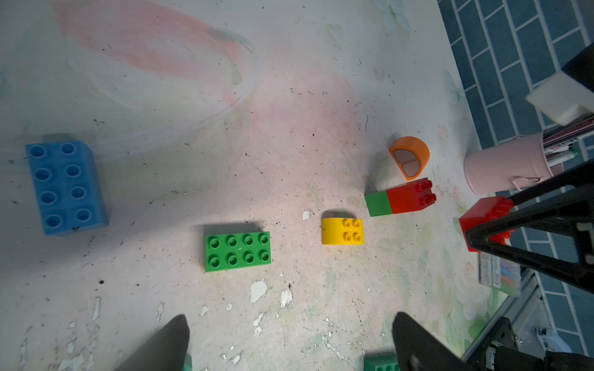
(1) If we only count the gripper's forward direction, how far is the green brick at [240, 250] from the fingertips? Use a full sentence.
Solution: The fingertips would draw even with the green brick at [240, 250] after a forward move of 9.7 cm.
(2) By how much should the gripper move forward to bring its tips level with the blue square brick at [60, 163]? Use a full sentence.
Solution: The remaining forward travel before the fingers are even with the blue square brick at [60, 163] is 8.8 cm.
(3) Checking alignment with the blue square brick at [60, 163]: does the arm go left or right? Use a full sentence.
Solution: From the hand's current position, the blue square brick at [60, 163] is to the left.
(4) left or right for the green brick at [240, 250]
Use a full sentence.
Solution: In the photo, the green brick at [240, 250] is found to the left of the gripper.
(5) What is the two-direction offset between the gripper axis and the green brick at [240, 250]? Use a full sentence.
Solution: Aligning the claw with the green brick at [240, 250] in gripper coordinates takes 4.9 cm to the left and 4.5 cm down.
